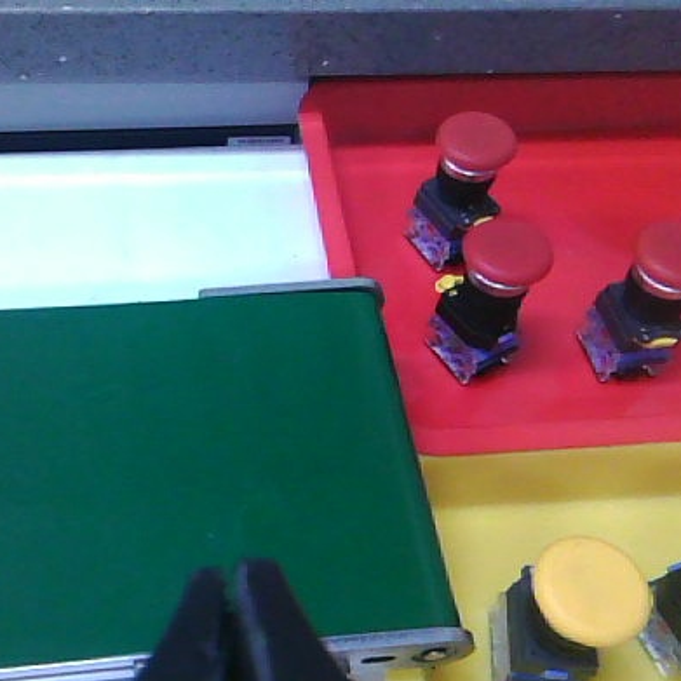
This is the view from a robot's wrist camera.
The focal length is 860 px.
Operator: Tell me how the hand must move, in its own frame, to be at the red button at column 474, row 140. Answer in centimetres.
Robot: right 11.1 centimetres / up 4.2 centimetres / forward 32.8 centimetres
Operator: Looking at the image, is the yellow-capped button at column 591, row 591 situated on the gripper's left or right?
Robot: right
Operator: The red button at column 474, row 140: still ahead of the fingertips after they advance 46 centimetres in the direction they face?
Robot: no
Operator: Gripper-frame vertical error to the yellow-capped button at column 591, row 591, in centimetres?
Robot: down 8.8 centimetres
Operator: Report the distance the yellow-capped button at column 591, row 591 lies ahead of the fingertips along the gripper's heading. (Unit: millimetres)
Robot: 146 millimetres
